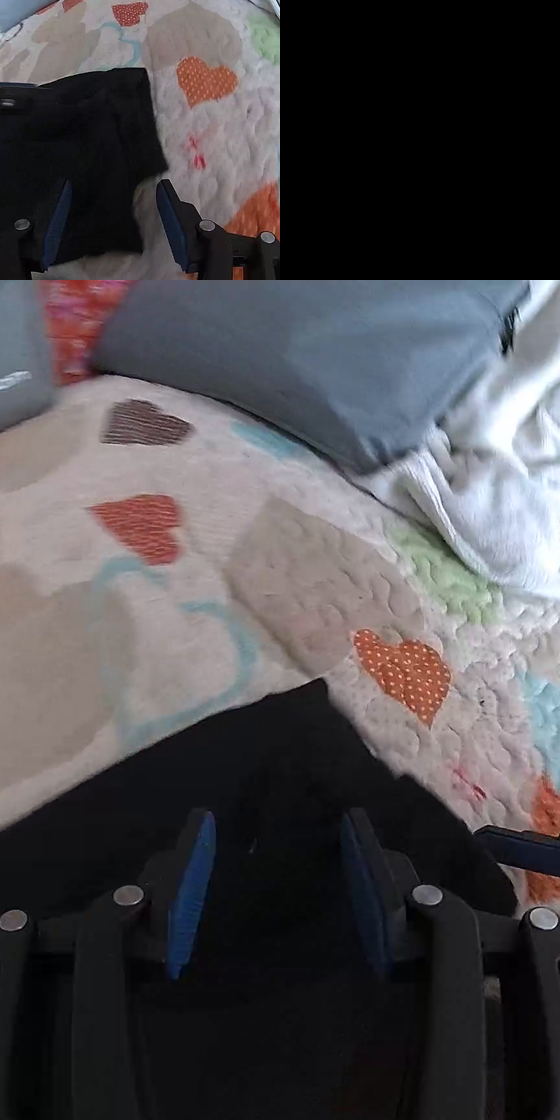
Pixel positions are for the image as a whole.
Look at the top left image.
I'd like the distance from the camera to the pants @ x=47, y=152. 0.177 m
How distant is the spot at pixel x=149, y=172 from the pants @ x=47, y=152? 0.095 m
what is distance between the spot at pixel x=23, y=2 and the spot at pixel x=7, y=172 0.445 m
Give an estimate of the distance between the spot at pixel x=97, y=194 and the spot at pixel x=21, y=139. 0.111 m
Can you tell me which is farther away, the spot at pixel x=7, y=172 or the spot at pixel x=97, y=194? the spot at pixel x=7, y=172
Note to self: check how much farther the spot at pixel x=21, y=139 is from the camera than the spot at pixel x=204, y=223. 0.114 m
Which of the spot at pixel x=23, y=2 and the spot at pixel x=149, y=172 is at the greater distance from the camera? the spot at pixel x=23, y=2
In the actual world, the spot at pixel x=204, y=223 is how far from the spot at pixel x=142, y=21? 0.249 m
